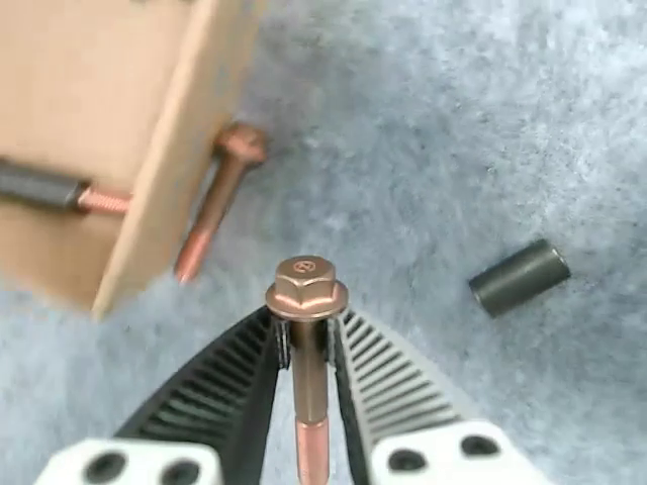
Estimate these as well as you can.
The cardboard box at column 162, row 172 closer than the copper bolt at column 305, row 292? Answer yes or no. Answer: no
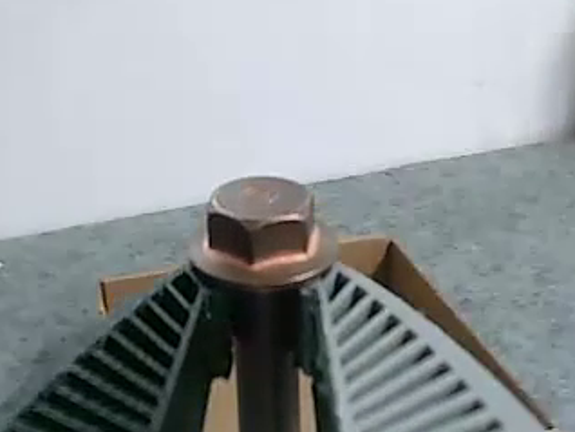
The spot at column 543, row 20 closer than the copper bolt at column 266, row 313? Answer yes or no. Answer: no
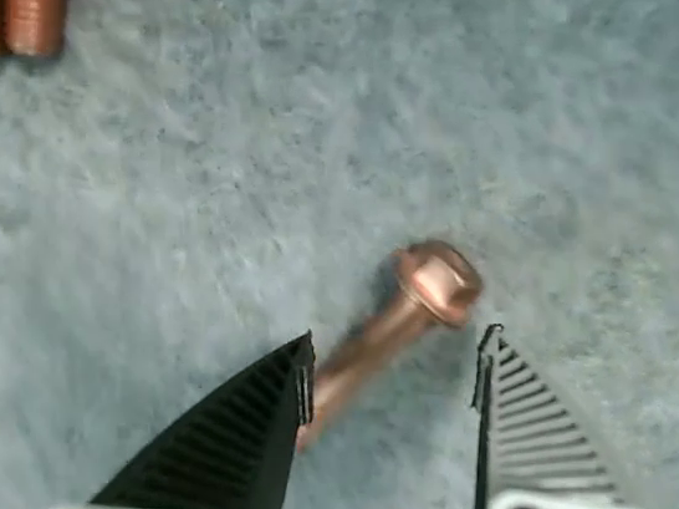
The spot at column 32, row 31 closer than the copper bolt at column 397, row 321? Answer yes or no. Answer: yes
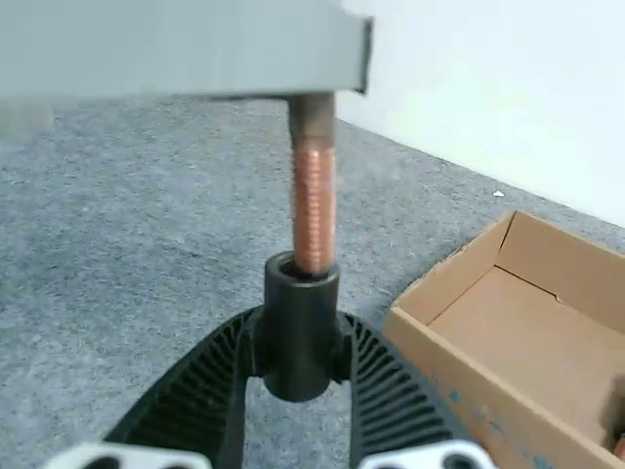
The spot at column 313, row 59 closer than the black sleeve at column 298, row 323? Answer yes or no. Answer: yes
